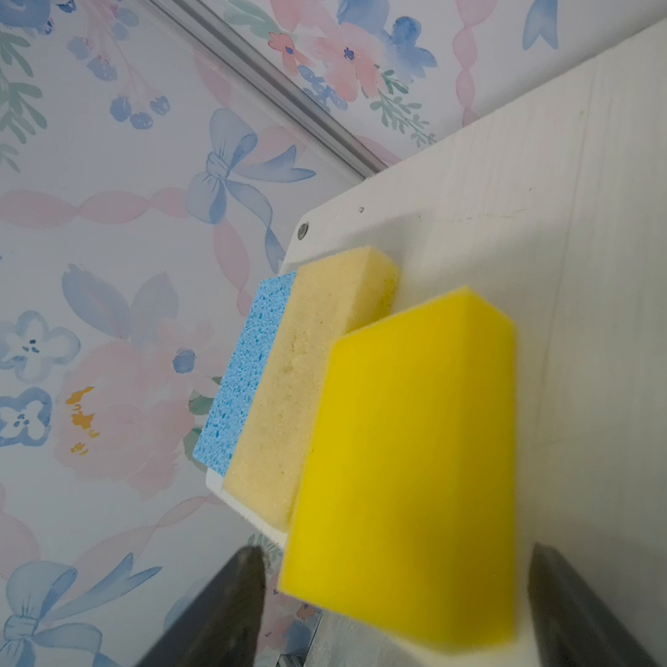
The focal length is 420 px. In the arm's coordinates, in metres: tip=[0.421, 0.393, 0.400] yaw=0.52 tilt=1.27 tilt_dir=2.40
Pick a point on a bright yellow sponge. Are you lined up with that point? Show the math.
Bright yellow sponge: pixel (412, 462)
Going straight down, the gripper lands at: (421, 576)
Gap right in the image ≈ 0.000 m
Gap up in the image ≈ 0.026 m
Image right, in the arm's axes = (cos(yaw), sin(yaw)) = (cos(0.52), sin(0.52)) = (0.868, 0.497)
Image up, in the arm's axes = (-sin(yaw), cos(yaw)) = (-0.497, 0.868)
Move = gap right × image right + gap up × image up = 0.000 × (0.868, 0.497) + 0.026 × (-0.497, 0.868) = (-0.013, 0.023) m
Goal = tip + move = (0.421, 0.393) + (-0.013, 0.023) = (0.408, 0.416) m
Length of the move = √((-0.013)² + 0.023²) = 0.026 m
Lined up (within 0.02 m)? 0.026 ≥ 0.02, so no
